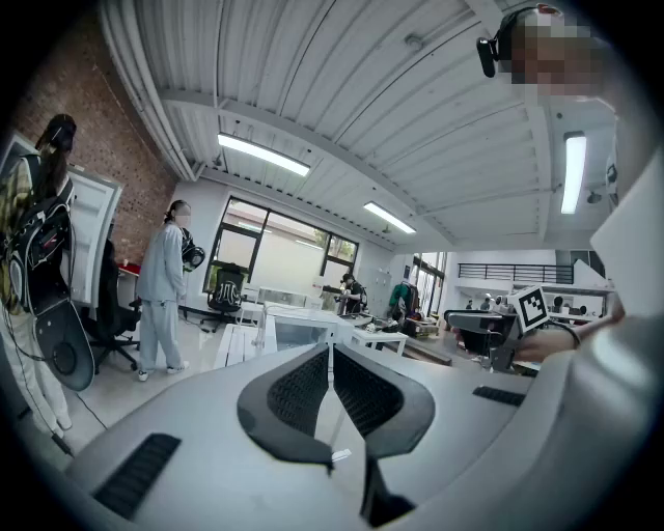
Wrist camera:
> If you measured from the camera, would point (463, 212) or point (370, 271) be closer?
Point (463, 212).
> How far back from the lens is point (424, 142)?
131 centimetres.
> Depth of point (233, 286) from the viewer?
247 centimetres.
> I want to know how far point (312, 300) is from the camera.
333 centimetres.
